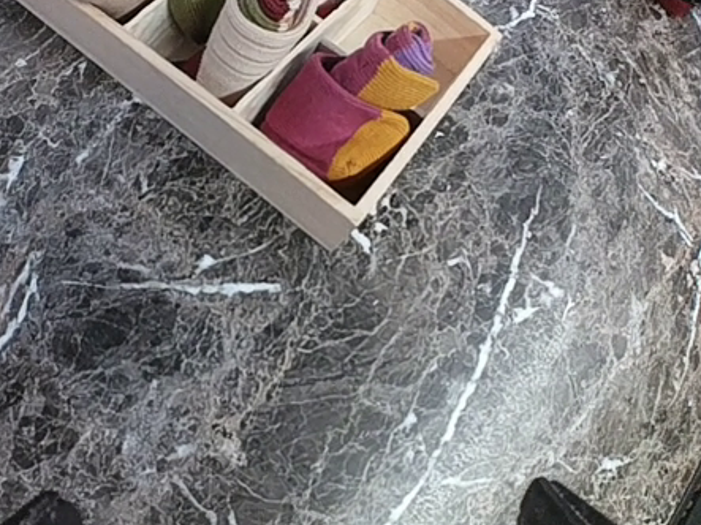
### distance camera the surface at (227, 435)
0.264 m

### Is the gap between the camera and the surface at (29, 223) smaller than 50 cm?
yes

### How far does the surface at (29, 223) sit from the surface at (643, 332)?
0.397 m

